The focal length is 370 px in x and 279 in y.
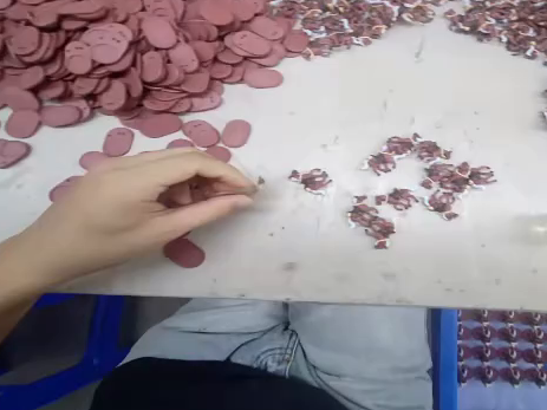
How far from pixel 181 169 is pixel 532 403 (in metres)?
0.610

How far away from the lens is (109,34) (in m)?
0.316

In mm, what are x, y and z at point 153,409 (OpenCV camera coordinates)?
(-121, 297, 514)

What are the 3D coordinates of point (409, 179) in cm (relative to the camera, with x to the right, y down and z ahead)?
(11.9, -2.9, 30.7)

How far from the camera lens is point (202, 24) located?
0.322 meters

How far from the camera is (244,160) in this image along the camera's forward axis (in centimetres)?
34.1

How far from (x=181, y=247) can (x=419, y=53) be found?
0.319 meters

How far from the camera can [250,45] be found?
0.326m

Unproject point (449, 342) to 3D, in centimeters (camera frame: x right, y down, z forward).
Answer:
(20.4, 20.9, 42.5)

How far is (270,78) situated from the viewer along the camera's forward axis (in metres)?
0.337

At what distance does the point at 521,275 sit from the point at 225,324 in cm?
31.9

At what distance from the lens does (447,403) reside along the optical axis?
433mm

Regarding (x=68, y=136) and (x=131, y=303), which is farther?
(x=131, y=303)

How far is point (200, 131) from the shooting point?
34.6 cm

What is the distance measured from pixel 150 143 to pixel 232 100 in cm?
8.7

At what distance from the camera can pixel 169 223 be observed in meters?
0.269

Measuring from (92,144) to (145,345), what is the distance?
0.297 m

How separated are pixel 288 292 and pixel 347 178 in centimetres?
13.3

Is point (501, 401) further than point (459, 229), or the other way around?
point (501, 401)

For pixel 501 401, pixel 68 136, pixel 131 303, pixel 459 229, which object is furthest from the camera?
pixel 131 303

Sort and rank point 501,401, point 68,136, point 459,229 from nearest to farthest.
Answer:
point 459,229
point 68,136
point 501,401

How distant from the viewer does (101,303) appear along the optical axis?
3.380ft
